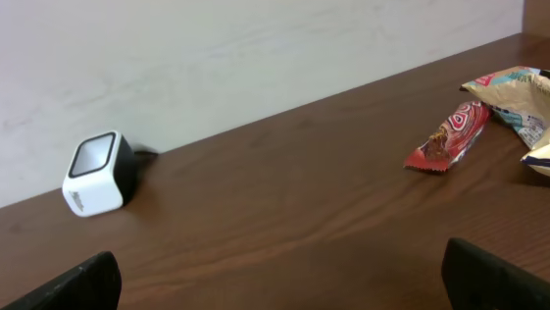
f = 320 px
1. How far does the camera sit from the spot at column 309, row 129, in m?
0.531 m
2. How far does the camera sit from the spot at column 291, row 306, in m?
0.269 m
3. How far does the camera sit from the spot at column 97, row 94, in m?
0.555 m
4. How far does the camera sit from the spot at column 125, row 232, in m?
0.435 m
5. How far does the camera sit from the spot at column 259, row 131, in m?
0.579 m
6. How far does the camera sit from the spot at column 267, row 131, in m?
0.569 m
